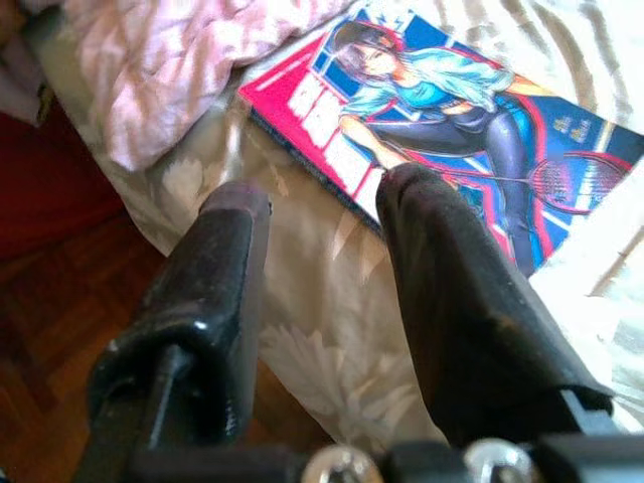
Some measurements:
Pixel 605,170 is at a depth of 23.2 cm.
In the depth comparison of pixel 224,115 and pixel 511,190, the closer one is pixel 511,190.
Pixel 298,79 sits 27.1 cm from the camera.
From the viewpoint of this photo, pixel 537,186 is 23.3 cm away.
